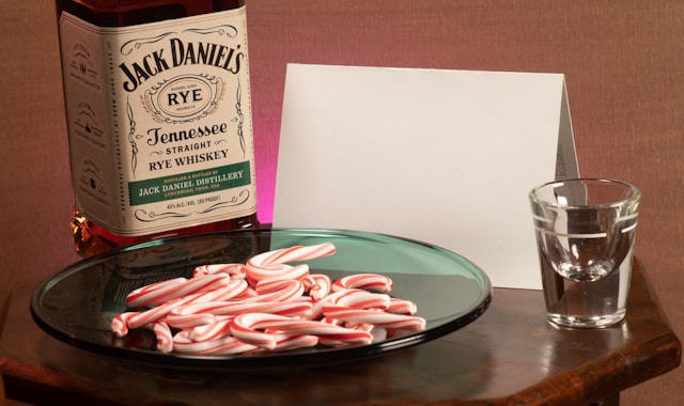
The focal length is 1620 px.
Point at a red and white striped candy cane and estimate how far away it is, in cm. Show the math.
Location: (291, 327)
Edge pixels: (231, 325), (372, 336)
Apparent span = sqrt((372 - 231)^2 + (336 - 325)^2) = 141 px
Real span: about 5.9 cm
Distance from the camera = focal length * real span / apparent span = 1620 * 5.9 / 141 = 67.8 cm
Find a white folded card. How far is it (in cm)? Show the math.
Location: (425, 158)
Edge pixels: (280, 141), (577, 175)
Apparent span = sqrt((577 - 280)^2 + (175 - 141)^2) = 299 px
Real span: about 15.3 cm
Distance from the camera = focal length * real span / apparent span = 1620 * 15.3 / 299 = 82.9 cm
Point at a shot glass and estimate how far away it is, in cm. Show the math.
Location: (586, 248)
Edge pixels: (585, 178), (586, 327)
Apparent span = sqrt((586 - 585)^2 + (327 - 178)^2) = 149 px
Real span: about 6.7 cm
Distance from the camera = focal length * real span / apparent span = 1620 * 6.7 / 149 = 72.8 cm
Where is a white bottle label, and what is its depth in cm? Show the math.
Location: (160, 122)
Edge pixels: (150, 24), (171, 229)
Apparent span = sqrt((171 - 150)^2 + (229 - 24)^2) = 206 px
Real span: about 10.6 cm
Distance from the camera = focal length * real span / apparent span = 1620 * 10.6 / 206 = 83.4 cm
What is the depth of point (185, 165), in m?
0.836
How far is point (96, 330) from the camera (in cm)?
70.9
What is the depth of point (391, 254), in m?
0.790
